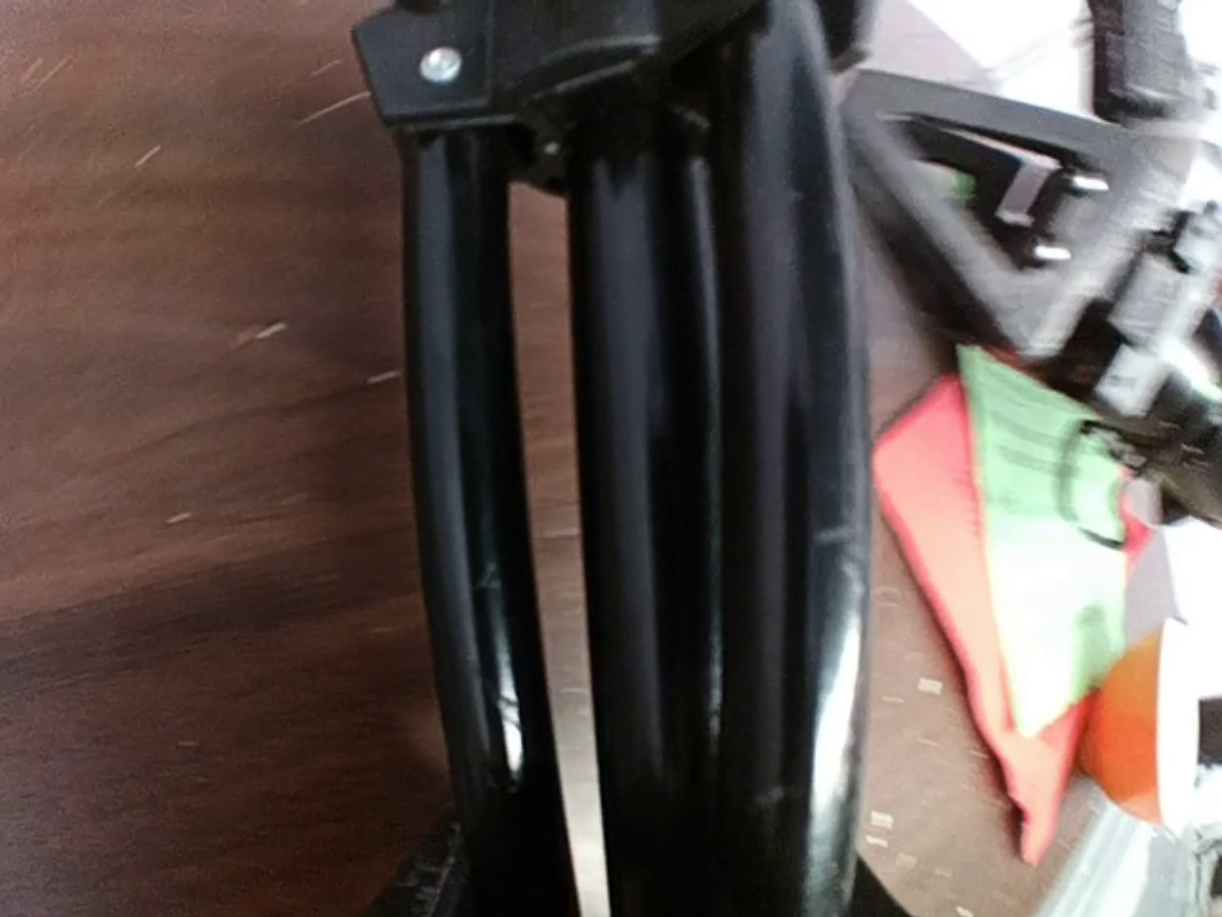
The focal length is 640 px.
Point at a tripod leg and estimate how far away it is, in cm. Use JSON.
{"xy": [472, 524], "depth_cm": 5.9}
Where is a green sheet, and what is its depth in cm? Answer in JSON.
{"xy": [1058, 581], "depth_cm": 27.7}
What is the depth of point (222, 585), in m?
0.092
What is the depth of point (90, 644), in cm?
7.6
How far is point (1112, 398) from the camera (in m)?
0.124
